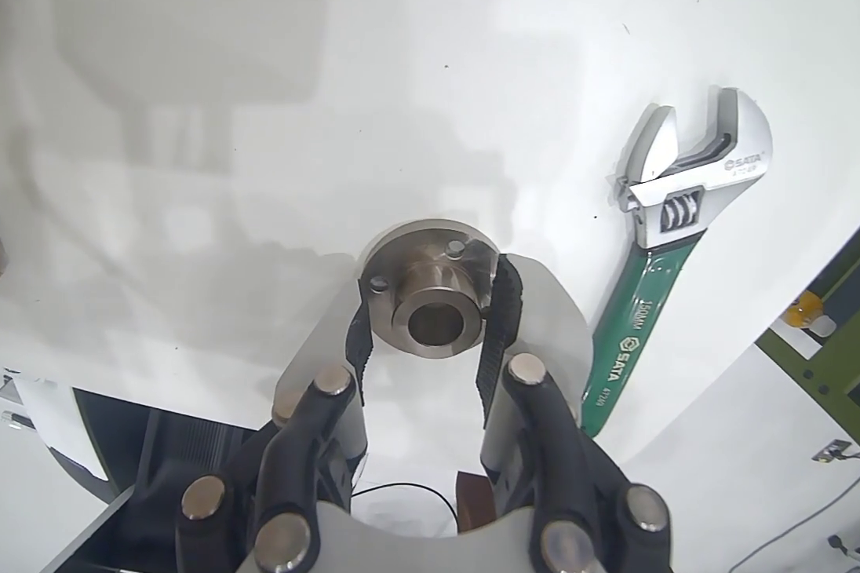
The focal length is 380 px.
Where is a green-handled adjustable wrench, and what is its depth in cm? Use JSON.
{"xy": [672, 195], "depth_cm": 11.8}
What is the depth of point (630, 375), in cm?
17.4
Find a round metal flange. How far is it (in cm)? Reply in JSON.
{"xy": [428, 275], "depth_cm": 11.6}
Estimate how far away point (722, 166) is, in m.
0.113
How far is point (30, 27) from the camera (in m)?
0.096
